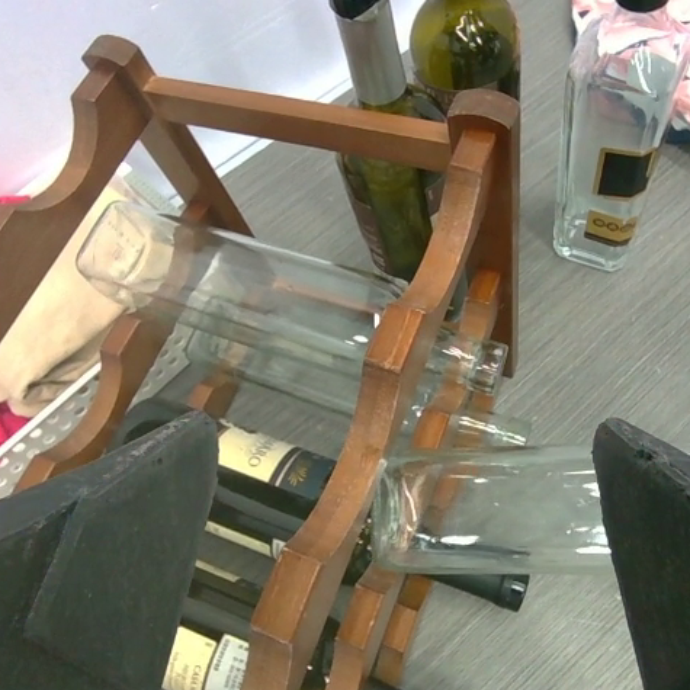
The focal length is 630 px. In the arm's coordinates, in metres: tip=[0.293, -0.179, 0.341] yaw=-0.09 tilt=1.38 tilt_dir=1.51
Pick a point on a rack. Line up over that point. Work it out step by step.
Rack: pixel (134, 105)
Spot straight below the gripper: (452, 542)
Offset right in the image ≈ -0.162 m
Offset up in the image ≈ 0.227 m
Image right, in the arm's axes = (cos(yaw), sin(yaw)) = (cos(-0.09), sin(-0.09)) = (0.996, -0.090)
Image up, in the arm's axes = (-sin(yaw), cos(yaw)) = (0.090, 0.996)
Move = offset right × image right + offset up × image up = -0.162 × (0.996, -0.090) + 0.227 × (0.090, 0.996) = (-0.141, 0.241) m
New position = tip + move = (0.293, -0.179) + (-0.141, 0.241) = (0.152, 0.062) m
Length of the move = √((-0.141)² + 0.241²) = 0.279 m
Lined up before moving (within 0.02 m)? 0.279 ≥ 0.02, so no
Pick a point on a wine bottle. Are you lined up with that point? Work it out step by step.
Wine bottle: pixel (207, 667)
Spot straight below the gripper: (452, 542)
Offset right in the image ≈ -0.155 m
Offset up in the image ≈ -0.041 m
Image right, in the arm's axes = (cos(yaw), sin(yaw)) = (cos(-0.09), sin(-0.09)) = (0.996, -0.090)
Image up, in the arm's axes = (-sin(yaw), cos(yaw)) = (0.090, 0.996)
Move = offset right × image right + offset up × image up = -0.155 × (0.996, -0.090) + (-0.041) × (0.090, 0.996) = (-0.158, -0.027) m
New position = tip + move = (0.293, -0.179) + (-0.158, -0.027) = (0.135, -0.206) m
Length of the move = √((-0.158)² + (-0.027)²) = 0.160 m
Lined up (within 0.02 m)? 0.160 ≥ 0.02, so no
